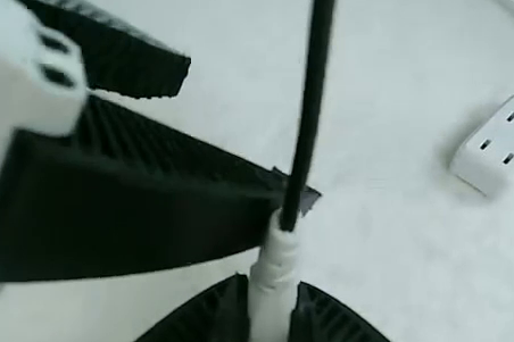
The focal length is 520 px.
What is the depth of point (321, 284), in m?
0.23
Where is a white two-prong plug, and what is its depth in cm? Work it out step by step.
Position in the image: (268, 324)
Opposite edges: (247, 294), (296, 298)
Apparent size = √((296 − 247)² + (298 − 294)²) = 49 px
Physical size ≈ 1.2 cm
Distance = focal length × physical size ÷ apparent size = 520 × 1.2 ÷ 49 = 12.7 cm
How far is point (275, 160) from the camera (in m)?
0.27
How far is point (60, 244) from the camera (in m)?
0.08
